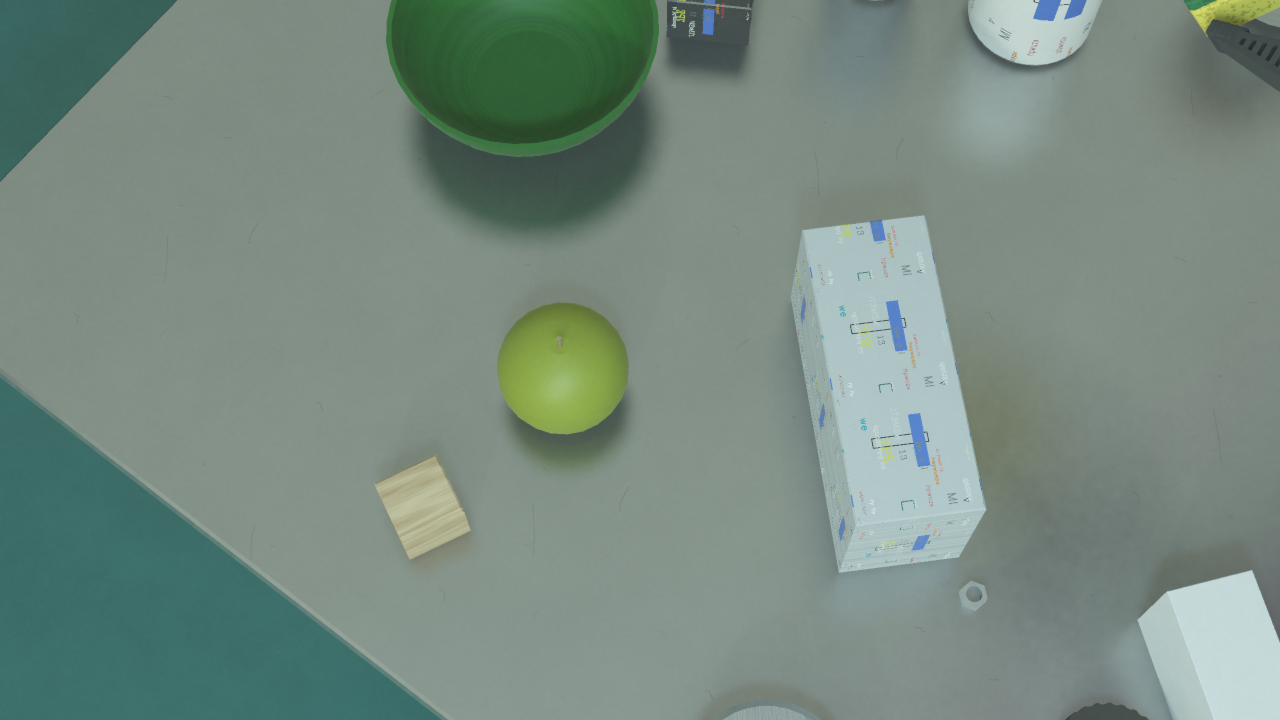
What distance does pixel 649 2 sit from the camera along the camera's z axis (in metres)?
1.040

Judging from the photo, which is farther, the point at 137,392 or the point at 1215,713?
the point at 137,392

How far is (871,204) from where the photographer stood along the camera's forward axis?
105.5 centimetres

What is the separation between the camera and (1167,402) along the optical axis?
1010 mm

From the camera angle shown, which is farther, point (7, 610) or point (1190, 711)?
point (7, 610)

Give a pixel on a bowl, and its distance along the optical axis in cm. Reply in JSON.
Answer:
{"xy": [521, 67], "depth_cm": 108.6}

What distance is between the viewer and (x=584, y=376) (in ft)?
3.128

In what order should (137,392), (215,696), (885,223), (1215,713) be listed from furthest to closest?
(215,696), (137,392), (885,223), (1215,713)

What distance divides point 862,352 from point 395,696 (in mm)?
935

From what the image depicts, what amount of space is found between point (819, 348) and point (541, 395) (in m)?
0.146

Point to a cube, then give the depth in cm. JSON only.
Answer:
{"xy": [423, 506], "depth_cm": 95.4}

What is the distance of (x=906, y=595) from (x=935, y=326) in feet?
0.483

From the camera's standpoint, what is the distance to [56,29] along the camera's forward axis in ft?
6.574

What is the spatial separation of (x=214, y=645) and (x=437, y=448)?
2.744 feet

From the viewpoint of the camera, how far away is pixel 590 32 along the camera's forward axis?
108.8cm

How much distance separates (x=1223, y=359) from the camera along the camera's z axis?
1019mm

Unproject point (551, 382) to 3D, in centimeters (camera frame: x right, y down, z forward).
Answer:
(-4.6, 1.2, 95.2)

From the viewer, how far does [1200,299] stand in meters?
1.032

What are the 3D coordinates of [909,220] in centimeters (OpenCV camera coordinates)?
(14.0, -7.2, 95.2)
